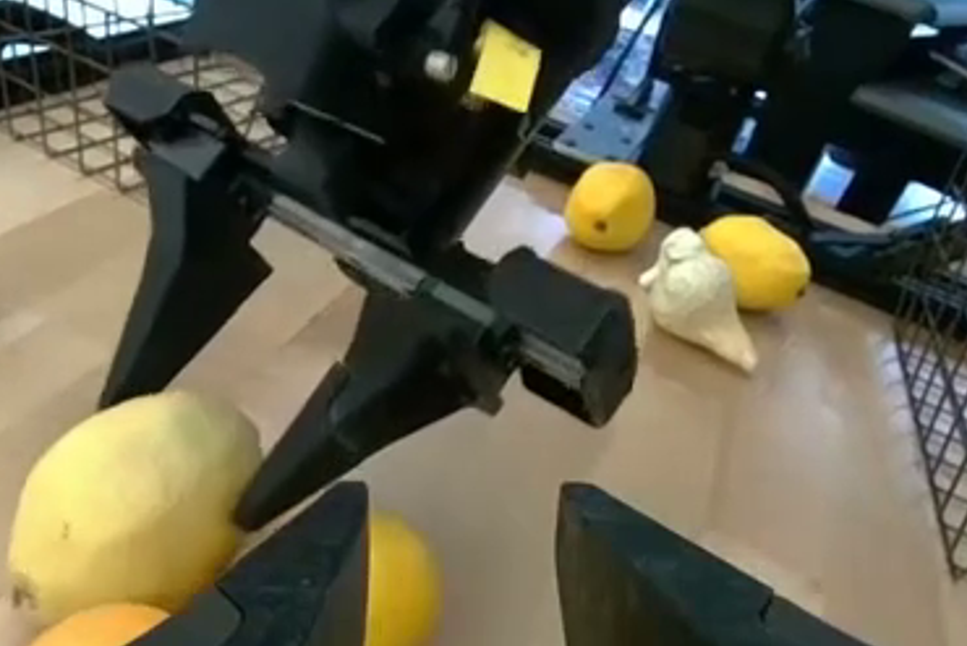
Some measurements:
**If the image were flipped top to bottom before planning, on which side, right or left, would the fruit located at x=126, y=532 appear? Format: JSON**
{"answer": "left"}

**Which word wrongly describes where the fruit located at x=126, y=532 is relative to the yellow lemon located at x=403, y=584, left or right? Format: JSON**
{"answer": "right"}

